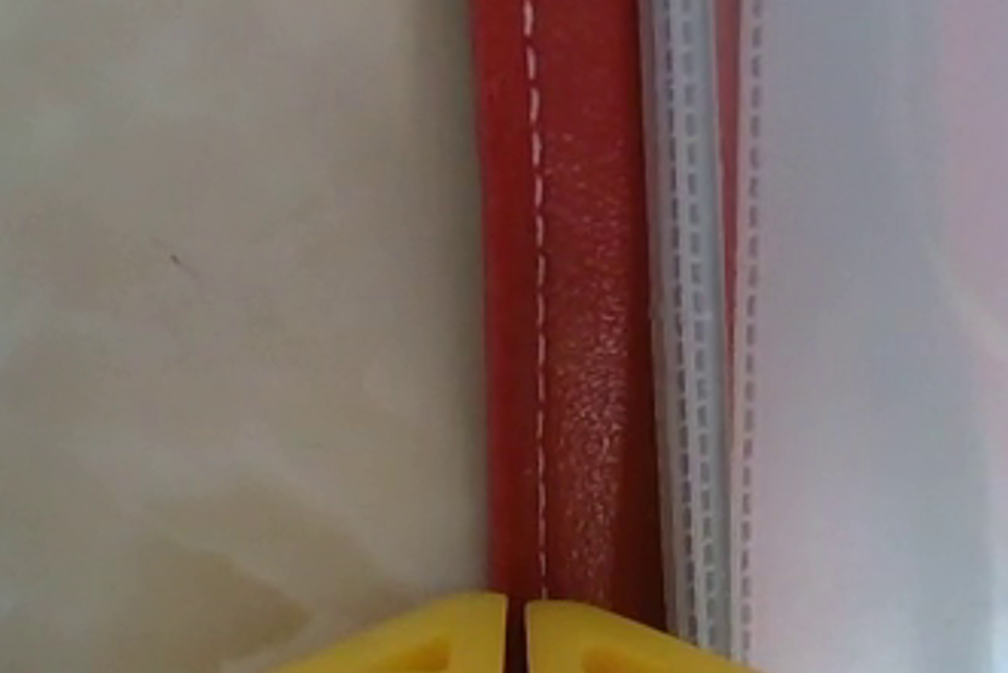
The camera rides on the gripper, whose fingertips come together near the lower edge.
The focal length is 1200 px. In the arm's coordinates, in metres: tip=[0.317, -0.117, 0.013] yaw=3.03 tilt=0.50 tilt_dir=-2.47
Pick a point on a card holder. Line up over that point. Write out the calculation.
Card holder: at (577, 89)
Spot straight below the gripper: (510, 646)
Gap right in the image ≈ 0.004 m
Gap up in the image ≈ 0.045 m
Image right, in the arm's axes = (cos(yaw), sin(yaw)) = (cos(3.03), sin(3.03)) = (-0.994, 0.111)
Image up, in the arm's axes = (-sin(yaw), cos(yaw)) = (-0.111, -0.994)
Move = gap right * image right + gap up * image up = 0.004 * (-0.994, 0.111) + 0.045 * (-0.111, -0.994) = (-0.009, -0.044) m
Goal = tip + move = (0.317, -0.117) + (-0.009, -0.044) = (0.308, -0.161) m
Distance to move = sqrt((-0.009)^2 + (-0.044)^2) = 0.045 m
Lined up to begin with (within 0.02 m)? 0.045 >= 0.02, so no
